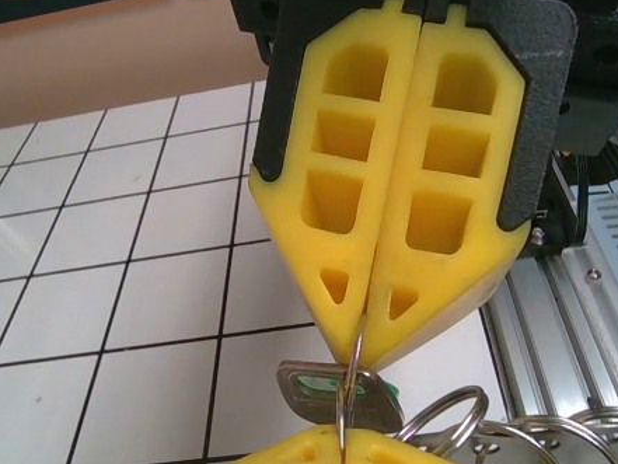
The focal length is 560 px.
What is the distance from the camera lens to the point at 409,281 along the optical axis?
0.096 meters

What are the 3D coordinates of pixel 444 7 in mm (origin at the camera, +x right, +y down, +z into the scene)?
(24, -39, 97)

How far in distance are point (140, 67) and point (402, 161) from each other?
748mm

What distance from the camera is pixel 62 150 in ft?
2.268

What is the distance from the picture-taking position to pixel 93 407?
412 mm

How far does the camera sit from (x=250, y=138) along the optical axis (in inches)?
24.67

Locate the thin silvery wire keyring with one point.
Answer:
[348,391]

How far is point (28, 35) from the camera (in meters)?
0.748

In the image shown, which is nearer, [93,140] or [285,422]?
[285,422]

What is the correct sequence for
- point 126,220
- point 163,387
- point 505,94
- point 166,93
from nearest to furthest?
point 505,94
point 163,387
point 126,220
point 166,93

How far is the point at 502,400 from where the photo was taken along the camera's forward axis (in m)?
0.346

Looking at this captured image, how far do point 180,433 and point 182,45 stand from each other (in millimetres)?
540

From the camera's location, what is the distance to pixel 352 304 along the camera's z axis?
97 millimetres

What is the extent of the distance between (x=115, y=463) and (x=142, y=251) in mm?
207

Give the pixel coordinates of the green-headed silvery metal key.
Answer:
[314,389]

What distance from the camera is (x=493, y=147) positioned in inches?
3.73

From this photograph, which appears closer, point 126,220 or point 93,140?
point 126,220

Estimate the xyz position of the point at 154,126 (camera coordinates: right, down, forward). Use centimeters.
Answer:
(-18.7, -12.7, 68.7)

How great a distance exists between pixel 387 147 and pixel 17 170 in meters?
0.690
